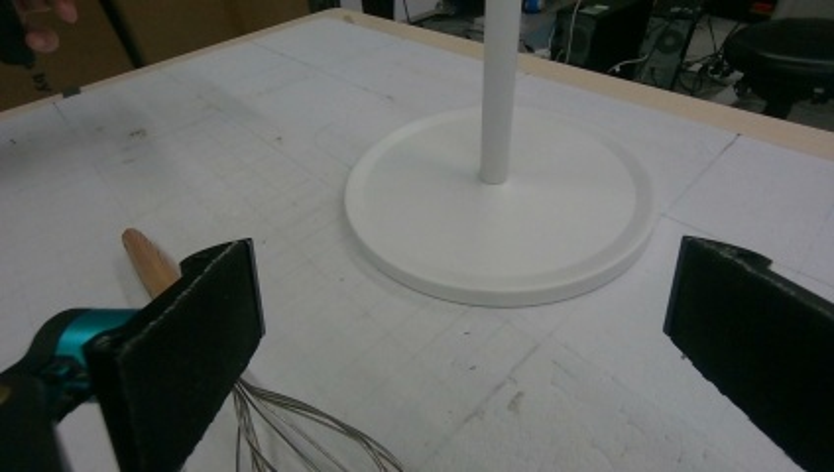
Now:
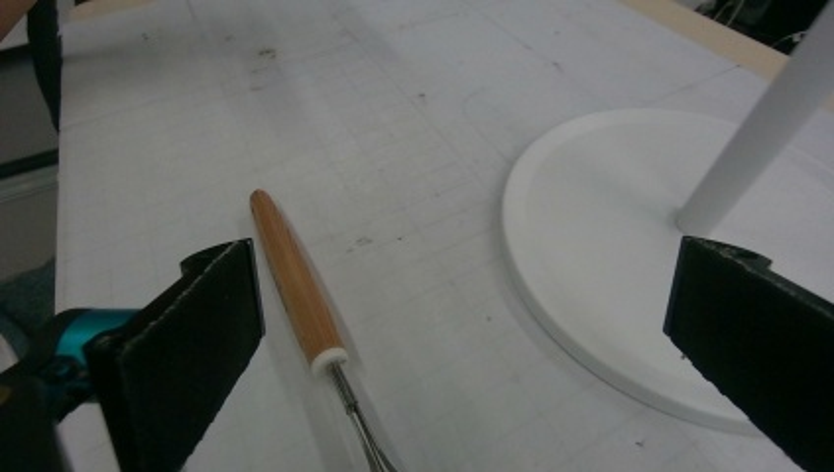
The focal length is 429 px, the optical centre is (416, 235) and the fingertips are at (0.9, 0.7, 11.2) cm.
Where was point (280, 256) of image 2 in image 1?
[154, 278]
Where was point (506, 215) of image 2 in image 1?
[347, 203]
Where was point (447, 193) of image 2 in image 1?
[303, 201]
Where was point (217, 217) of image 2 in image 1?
[93, 263]
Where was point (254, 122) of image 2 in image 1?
[128, 186]
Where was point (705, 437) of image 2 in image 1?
[517, 315]
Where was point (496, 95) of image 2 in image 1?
[341, 126]
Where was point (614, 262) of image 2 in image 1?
[437, 215]
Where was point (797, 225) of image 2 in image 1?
[567, 161]
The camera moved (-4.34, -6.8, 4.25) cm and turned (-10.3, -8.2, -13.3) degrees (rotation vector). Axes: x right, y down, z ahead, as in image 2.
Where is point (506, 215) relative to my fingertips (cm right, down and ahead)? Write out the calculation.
Match in image 1: (347, 203)
Lens distortion: small
Corrected for the turn = (347, 203) rotated by (10.3, 8.2, 13.3) degrees = (426, 117)
Parallax in y = 117 - 215 = -98 px
Pixels from centre = 117 - 235 = -118 px
Depth = (focal length * move down - pixels from centre * move ahead) / parallax = (429 * (-6.8) - (-118) * 4.25) / (-98) = (-2917.2 - (-501.5)) / (-98) = -2415.7 / (-98) = 24.6 cm
Right of the camera = (x - centre x) * depth / focal length = (506 - 416) * 24.6 / 429 = 5.2 cm
Down from the camera = (y - centre y) * depth / focal length = (215 - 235) * 24.6 / 429 = -1.1 cm
From the fingertips = (right, down, depth) - fingertips = (5.2, -1.1, 24.6) - (0.9, 0.7, 11.2) = (4.3, -1.8, 13.4) cm
Between the fingers? no
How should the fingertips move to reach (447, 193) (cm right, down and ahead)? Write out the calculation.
Match in image 1: (303, 201)
Lens distortion: small
Corrected for the turn = (303, 201) rotated by (10.3, 8.2, 13.3) degrees = (383, 105)
Parallax in y = 105 - 193 = -88 px
Pixels from centre = 105 - 235 = -130 px
Depth = (focal length * move down - pixels from centre * move ahead) / parallax = (429 * (-6.8) - (-130) * 4.25) / (-88) = (-2917.2 - (-552.5)) / (-88) = -2364.7 / (-88) = 26.9 cm
Right of the camera = (x - centre x) * depth / focal length = (447 - 416) * 26.9 / 429 = 1.9 cm
Down from the camera = (y - centre y) * depth / focal length = (193 - 235) * 26.9 / 429 = -2.6 cm
From the fingertips = (right, down, depth) - fingertips = (1.9, -2.6, 26.9) - (0.9, 0.7, 11.2) = (1.0, -3.3, 15.7) cm
Between the fingers? no
